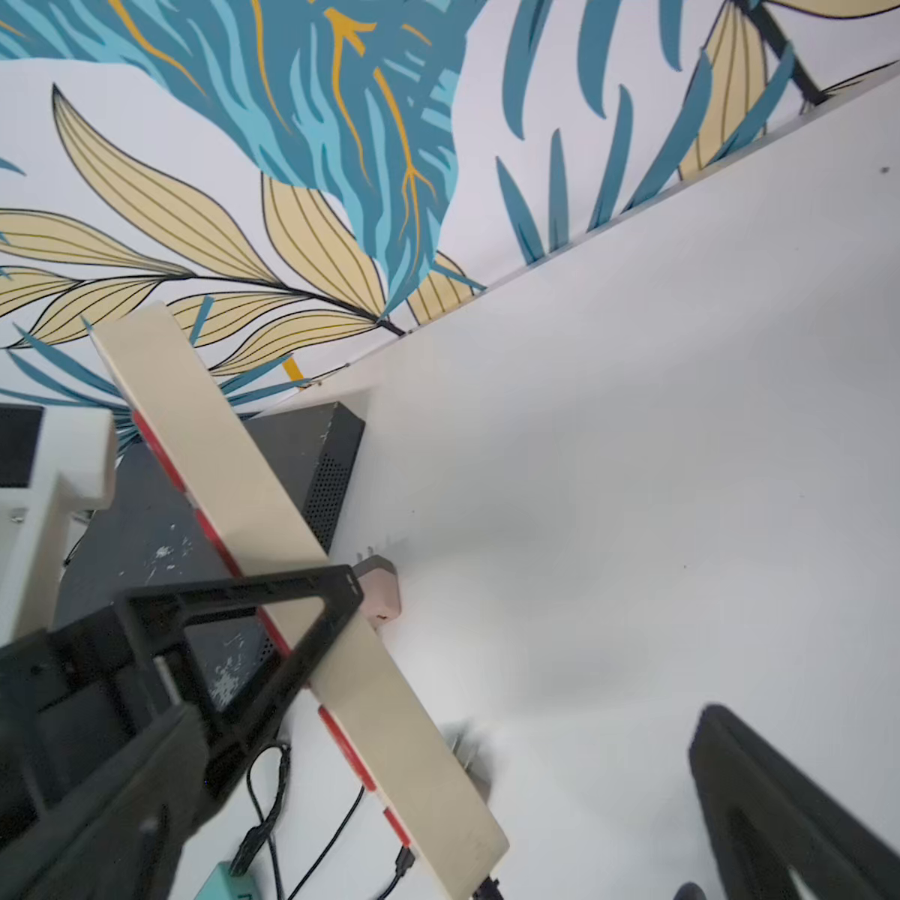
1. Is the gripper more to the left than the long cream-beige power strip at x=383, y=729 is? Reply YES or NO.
NO
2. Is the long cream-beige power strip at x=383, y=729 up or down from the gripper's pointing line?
In the gripper frame, the vertical direction toward the long cream-beige power strip at x=383, y=729 is down.
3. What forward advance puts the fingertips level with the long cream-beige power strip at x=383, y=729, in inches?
Along the gripper's pointing direction, the long cream-beige power strip at x=383, y=729 lies ahead of the fingertips by 2.5 inches.
